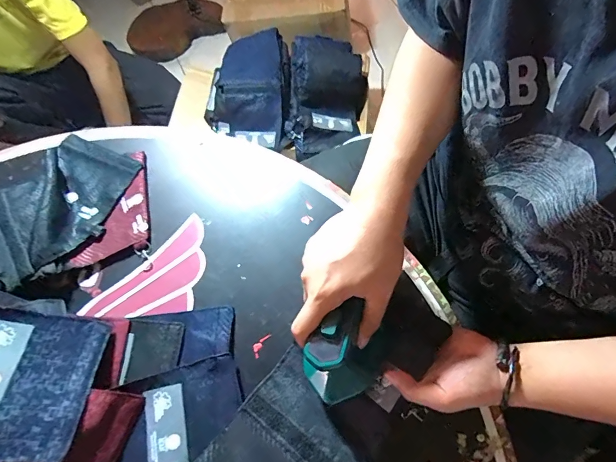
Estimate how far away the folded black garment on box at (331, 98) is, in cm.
91.4
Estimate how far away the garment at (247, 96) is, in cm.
95.1
